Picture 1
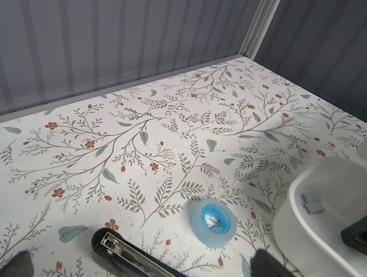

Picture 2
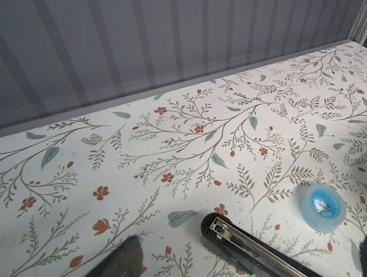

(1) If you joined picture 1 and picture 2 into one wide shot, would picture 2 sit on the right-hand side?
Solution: no
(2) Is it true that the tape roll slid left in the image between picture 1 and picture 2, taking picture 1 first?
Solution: no
